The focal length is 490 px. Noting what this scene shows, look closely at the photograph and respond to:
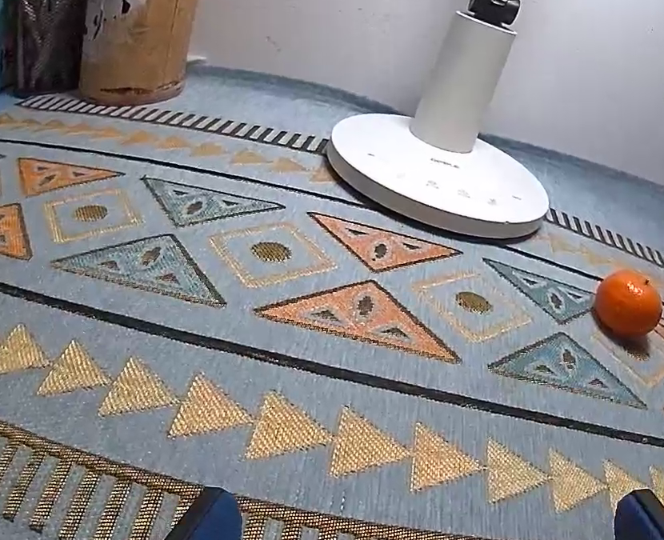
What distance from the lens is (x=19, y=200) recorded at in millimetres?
233

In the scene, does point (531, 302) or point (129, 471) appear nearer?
point (129, 471)

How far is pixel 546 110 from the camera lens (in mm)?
385

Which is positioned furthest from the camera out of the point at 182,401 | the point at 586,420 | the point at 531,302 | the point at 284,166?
the point at 284,166

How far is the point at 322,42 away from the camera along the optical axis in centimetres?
39.3

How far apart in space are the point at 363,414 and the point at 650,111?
387mm

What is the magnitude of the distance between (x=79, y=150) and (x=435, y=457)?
0.919 feet

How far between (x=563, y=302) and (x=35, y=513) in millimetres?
263

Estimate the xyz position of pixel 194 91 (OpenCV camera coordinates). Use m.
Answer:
(-0.122, -0.156, 0.398)

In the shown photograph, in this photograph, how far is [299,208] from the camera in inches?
10.61

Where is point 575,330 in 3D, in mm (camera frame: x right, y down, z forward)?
(126, 29, 232)

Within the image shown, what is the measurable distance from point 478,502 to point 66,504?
0.13 meters

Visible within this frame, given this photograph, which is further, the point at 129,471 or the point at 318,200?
the point at 318,200

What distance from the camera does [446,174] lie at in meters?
0.31

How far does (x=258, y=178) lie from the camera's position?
0.947 ft

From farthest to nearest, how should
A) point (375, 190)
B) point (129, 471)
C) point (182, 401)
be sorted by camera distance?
point (375, 190) → point (182, 401) → point (129, 471)

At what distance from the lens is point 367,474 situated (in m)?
0.15

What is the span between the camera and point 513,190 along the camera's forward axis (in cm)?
31.8

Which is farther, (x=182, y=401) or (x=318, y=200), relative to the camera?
(x=318, y=200)

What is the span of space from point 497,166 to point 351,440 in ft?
0.86

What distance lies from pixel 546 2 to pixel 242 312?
13.53 inches

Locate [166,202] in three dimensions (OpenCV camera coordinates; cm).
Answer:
(-8.9, -3.8, 25.2)

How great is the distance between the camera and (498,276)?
0.840ft
